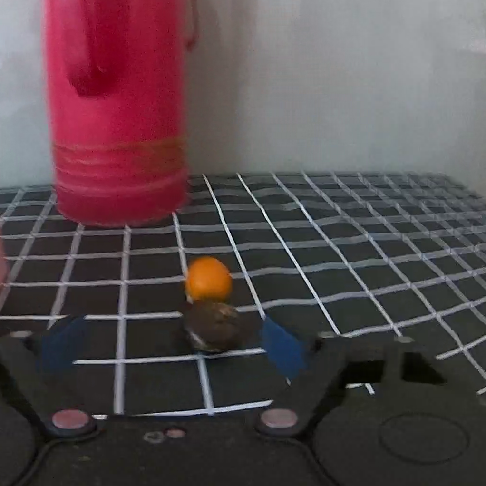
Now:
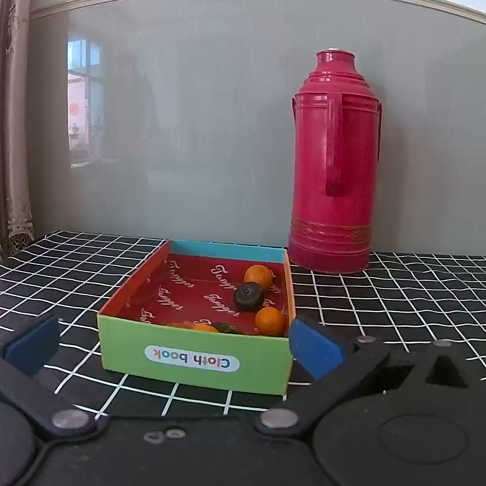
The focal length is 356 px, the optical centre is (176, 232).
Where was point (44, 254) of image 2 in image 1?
out of view
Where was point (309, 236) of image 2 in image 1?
[71, 169]
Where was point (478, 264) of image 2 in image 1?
[377, 190]
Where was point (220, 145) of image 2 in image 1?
out of view
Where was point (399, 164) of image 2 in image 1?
[239, 43]
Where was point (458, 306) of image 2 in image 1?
[348, 279]
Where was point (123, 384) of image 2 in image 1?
out of view
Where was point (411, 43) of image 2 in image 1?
out of view
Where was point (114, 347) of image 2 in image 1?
out of view
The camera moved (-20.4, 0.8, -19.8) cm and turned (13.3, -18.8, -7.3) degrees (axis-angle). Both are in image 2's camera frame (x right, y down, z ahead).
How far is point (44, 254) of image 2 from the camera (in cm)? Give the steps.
Match in image 1: out of view, so can't triangulate
Depth by eye ≈ 63.1 cm
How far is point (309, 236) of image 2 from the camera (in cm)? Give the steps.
Match in image 1: (71, 169)
Lens distortion: too large to triangulate
Depth by eye ≈ 55.5 cm
